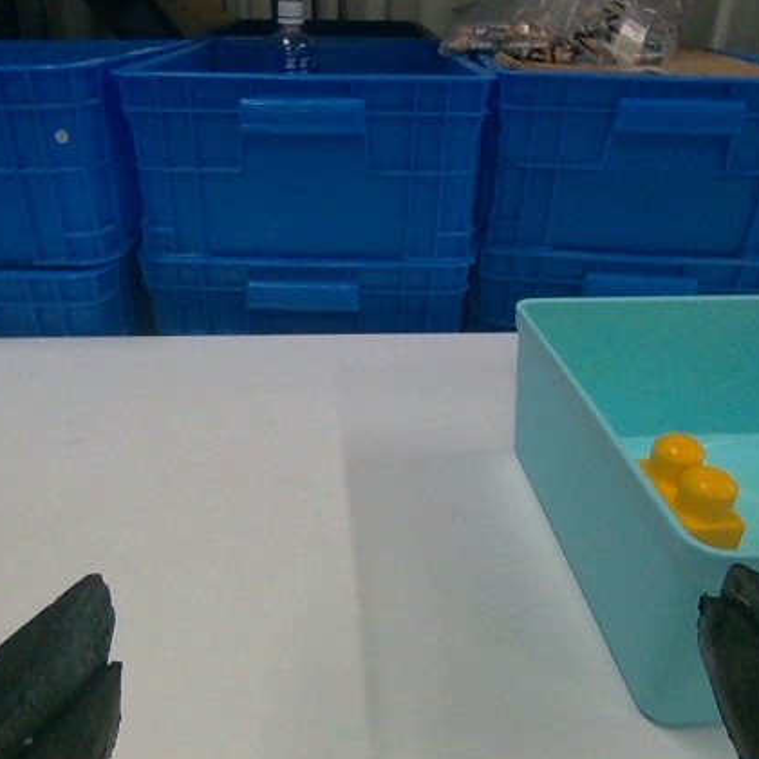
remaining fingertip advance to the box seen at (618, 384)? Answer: Close to 13.4 inches.
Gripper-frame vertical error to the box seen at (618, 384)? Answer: The gripper should go 5.9 inches down.
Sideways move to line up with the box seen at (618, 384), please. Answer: Something like 6.5 inches right.
